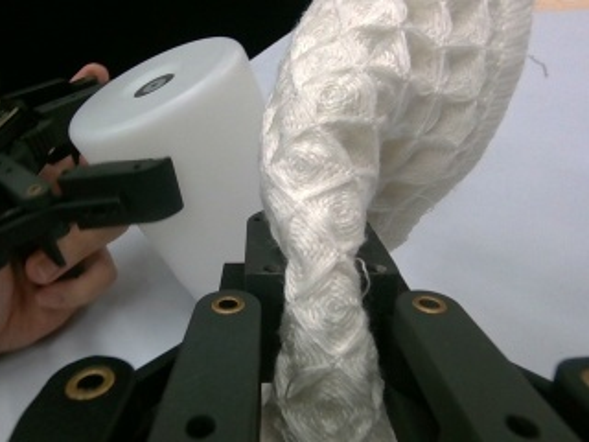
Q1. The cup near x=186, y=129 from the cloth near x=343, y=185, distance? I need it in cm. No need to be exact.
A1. Approx. 9cm.

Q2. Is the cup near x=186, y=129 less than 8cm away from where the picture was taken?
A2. No.

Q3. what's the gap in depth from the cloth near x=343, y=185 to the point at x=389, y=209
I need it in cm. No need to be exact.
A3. Approx. 3cm.

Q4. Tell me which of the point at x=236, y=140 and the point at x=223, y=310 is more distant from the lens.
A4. The point at x=236, y=140.

